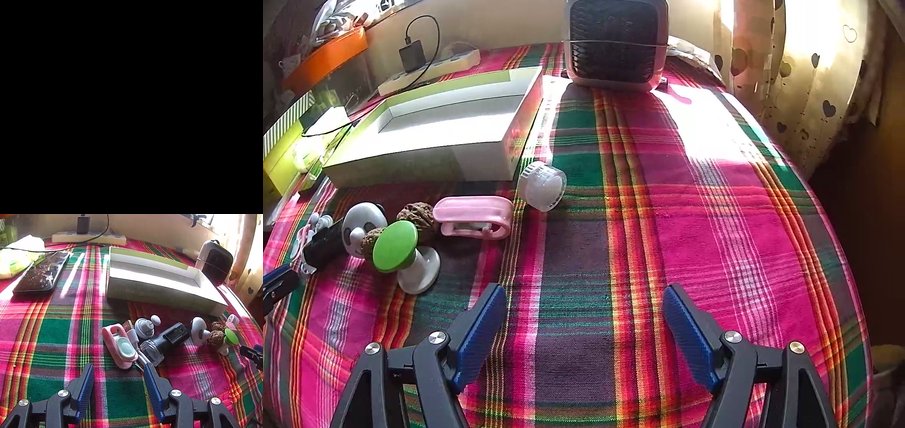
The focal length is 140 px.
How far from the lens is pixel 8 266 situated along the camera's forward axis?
0.164 meters

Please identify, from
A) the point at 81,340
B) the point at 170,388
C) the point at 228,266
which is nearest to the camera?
the point at 170,388

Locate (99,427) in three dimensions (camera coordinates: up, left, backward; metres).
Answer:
(-0.088, 0.025, -0.087)

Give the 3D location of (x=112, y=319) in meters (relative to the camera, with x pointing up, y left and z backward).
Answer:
(0.002, 0.024, -0.174)

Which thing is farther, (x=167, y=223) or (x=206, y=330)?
(x=167, y=223)

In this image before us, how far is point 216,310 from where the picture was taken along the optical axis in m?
0.241

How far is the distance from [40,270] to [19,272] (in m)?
0.060

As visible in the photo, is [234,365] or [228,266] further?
[228,266]

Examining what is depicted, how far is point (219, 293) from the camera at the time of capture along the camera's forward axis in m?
0.374

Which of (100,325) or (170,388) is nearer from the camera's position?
(170,388)

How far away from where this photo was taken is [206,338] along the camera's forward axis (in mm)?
171

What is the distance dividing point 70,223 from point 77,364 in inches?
22.41

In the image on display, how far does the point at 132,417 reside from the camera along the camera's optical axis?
10.0 centimetres

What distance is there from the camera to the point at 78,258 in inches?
11.08

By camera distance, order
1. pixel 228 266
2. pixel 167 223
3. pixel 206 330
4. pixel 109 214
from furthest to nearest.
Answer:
pixel 167 223, pixel 109 214, pixel 228 266, pixel 206 330

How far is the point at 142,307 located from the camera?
0.202 m

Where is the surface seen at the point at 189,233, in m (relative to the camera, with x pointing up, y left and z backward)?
(0.434, -0.297, -0.537)

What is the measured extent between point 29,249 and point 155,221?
1.685 feet

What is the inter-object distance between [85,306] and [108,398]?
12.0 cm

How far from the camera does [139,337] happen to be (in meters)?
0.157

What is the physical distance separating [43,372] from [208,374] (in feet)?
0.635

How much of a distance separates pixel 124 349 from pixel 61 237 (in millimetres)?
448

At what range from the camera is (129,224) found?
48.9 centimetres
